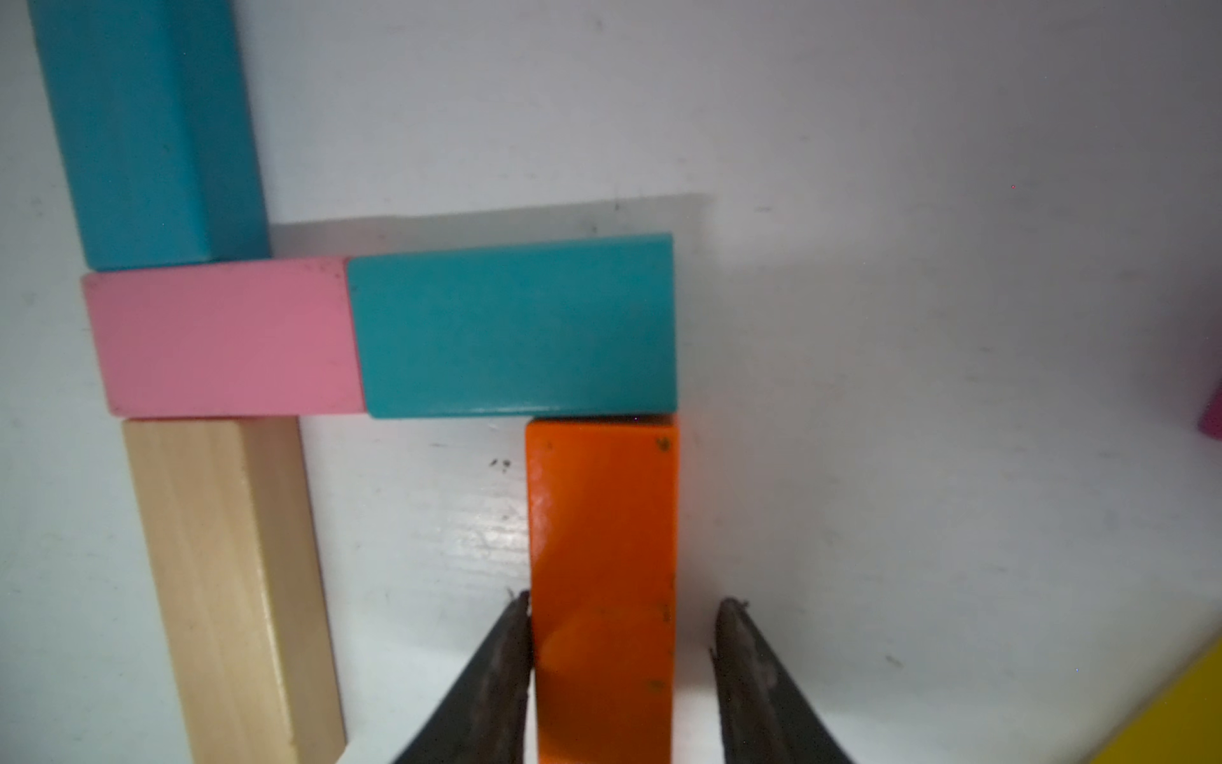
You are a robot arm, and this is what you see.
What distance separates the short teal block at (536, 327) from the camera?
0.077 m
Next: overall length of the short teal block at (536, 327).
0.059 m
